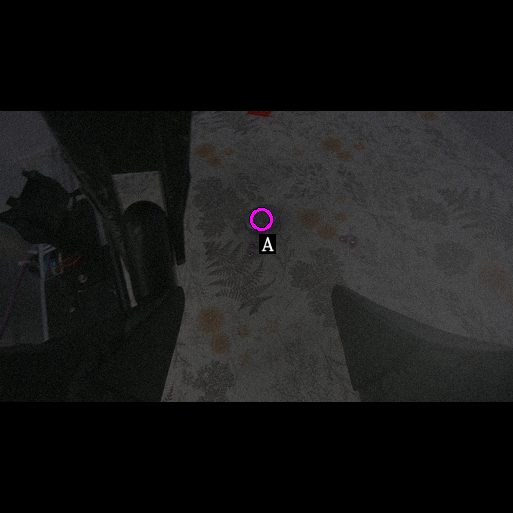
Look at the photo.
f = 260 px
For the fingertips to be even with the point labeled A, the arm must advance 25.0 centimeters.
